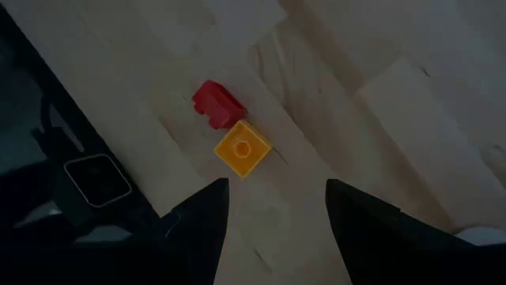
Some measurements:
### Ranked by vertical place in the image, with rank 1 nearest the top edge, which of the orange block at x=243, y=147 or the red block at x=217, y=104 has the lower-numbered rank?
the red block

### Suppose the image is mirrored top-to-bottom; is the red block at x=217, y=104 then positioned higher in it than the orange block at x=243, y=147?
no

